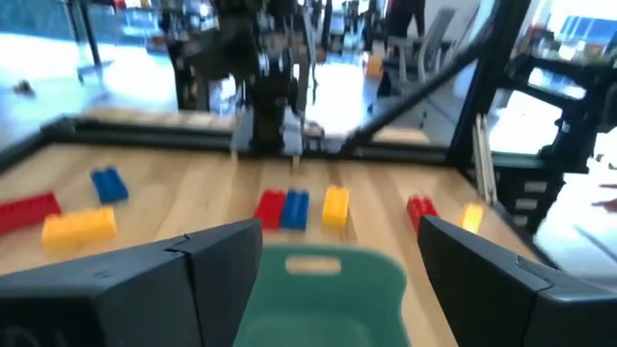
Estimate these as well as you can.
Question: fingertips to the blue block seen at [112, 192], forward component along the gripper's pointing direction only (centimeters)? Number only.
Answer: 27.8

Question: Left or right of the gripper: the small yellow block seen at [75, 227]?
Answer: left

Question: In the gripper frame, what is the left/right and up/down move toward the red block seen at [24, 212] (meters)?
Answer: 0.336 to the left, 0.102 down

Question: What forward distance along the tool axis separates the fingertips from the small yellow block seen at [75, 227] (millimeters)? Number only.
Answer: 200

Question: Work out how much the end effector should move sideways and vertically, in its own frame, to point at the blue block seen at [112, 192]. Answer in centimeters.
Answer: 27.3 to the left, 10.3 down

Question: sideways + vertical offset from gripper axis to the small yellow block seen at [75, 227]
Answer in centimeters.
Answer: 26.8 to the left, 11.2 down

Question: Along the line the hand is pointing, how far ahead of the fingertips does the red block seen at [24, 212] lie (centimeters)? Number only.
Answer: 21.6

